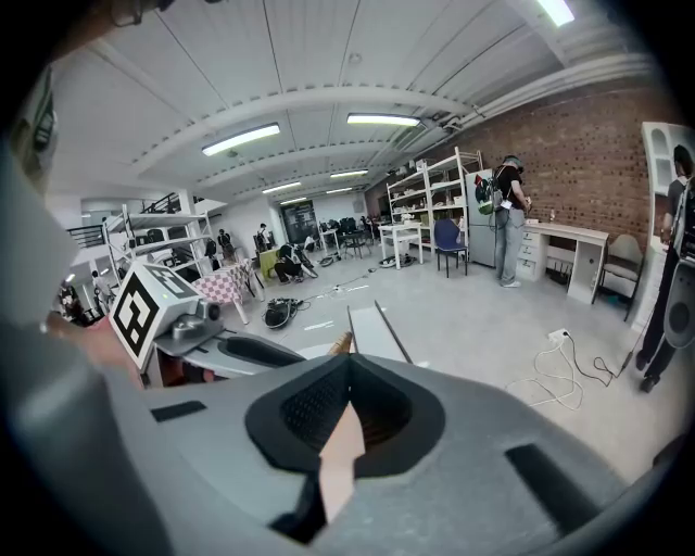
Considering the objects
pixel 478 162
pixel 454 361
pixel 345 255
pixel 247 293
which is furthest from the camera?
pixel 345 255

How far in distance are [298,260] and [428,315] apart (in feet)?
8.91

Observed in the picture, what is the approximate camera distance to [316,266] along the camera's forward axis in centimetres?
436.4

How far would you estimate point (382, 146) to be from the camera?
11.708 feet

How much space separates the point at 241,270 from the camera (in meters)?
2.18

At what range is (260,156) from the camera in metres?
3.00

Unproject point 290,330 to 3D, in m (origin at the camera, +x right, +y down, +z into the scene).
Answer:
(-0.692, 0.668, 1.801)

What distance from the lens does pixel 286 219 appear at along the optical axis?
518.5cm

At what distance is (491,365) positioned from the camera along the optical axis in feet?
2.81

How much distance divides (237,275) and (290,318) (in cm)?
97.2

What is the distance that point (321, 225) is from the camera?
531.6 cm

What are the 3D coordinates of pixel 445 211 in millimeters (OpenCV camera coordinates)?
(2228, -1450, 3348)

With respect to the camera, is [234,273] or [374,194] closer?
[234,273]

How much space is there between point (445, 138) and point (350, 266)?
141.86 inches

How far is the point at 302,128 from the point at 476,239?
369.9 cm

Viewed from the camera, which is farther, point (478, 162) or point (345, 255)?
point (345, 255)

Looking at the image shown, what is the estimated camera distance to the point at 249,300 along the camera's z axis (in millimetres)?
2931
